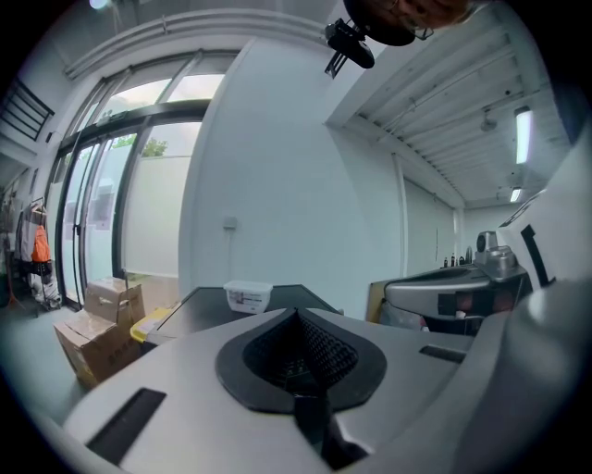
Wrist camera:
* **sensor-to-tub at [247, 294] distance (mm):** 439
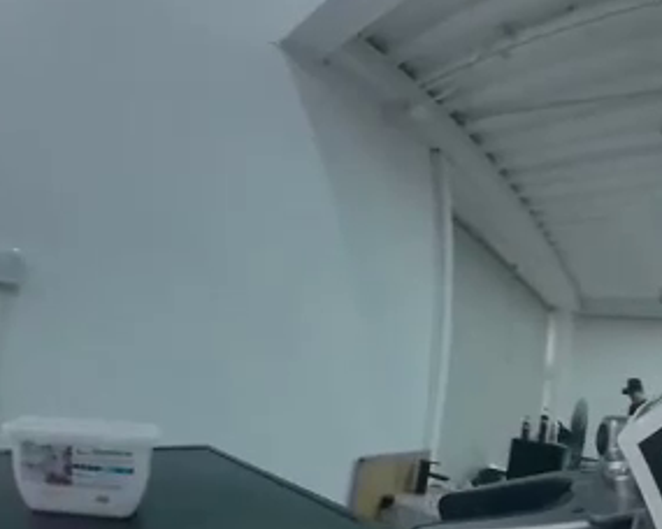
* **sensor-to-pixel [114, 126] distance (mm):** 935
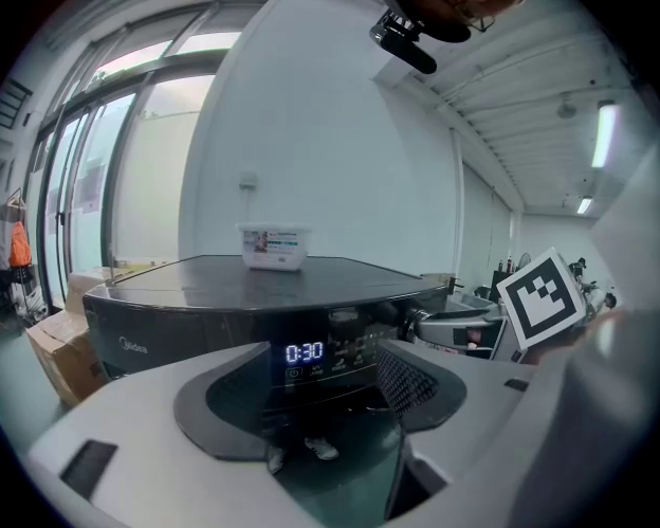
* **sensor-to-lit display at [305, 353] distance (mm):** 153
